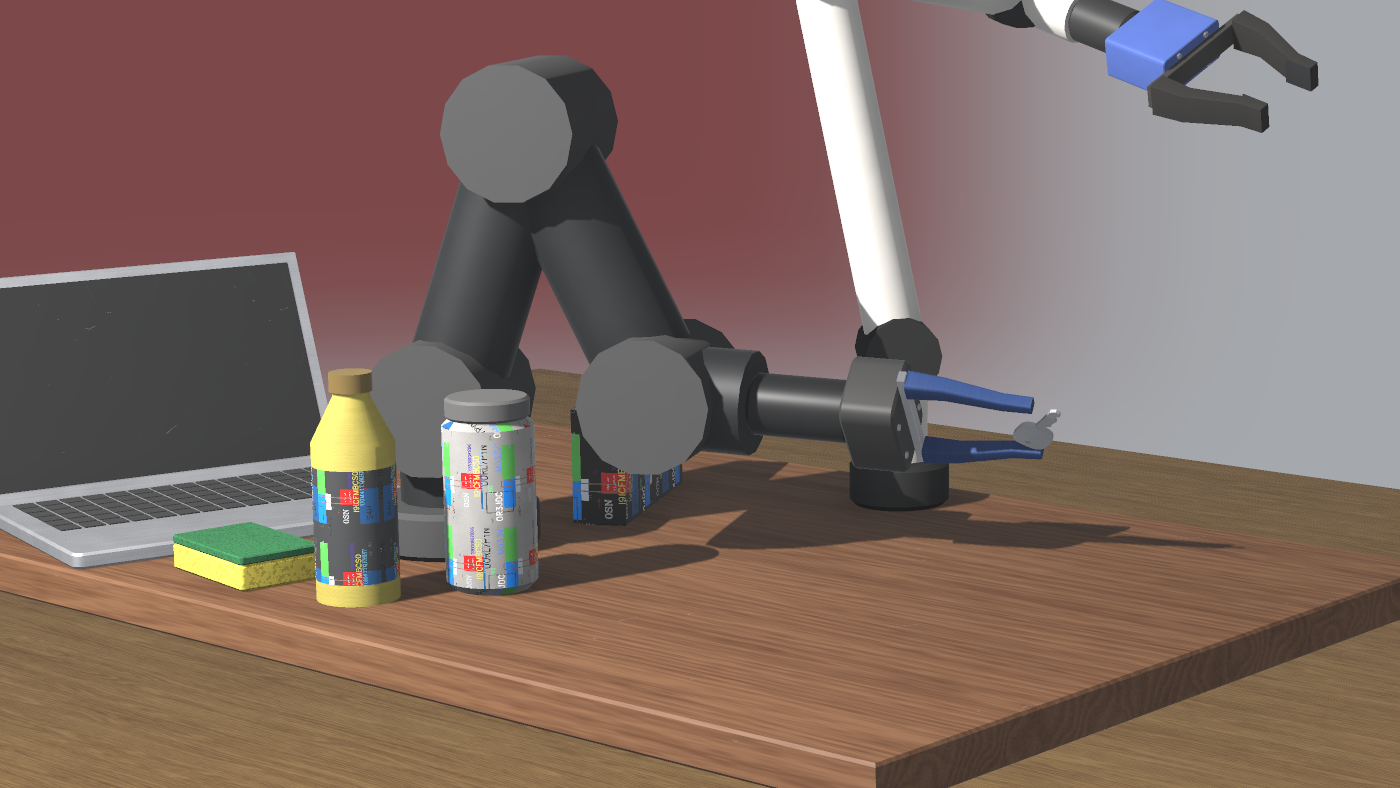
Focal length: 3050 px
In camera coordinates, the bottle at [354, 497] has a depth of 7 ft.
The camera sees the sponge at [245, 556] at a depth of 7 ft.
Looking through the camera, the jar at [489, 492] is about 7 ft away.
For the spot at [460, 566] versus the laptop at [155, 405], closer to the camera is the spot at [460, 566].
Looking through the camera, the spot at [745, 452] is about 7 ft away.
In the real scene, the sponge at [245, 556] and the spot at [1022, 770] are separated by 9 ft, point to point.
From the lens, the spot at [457, 523] is about 7 ft away.
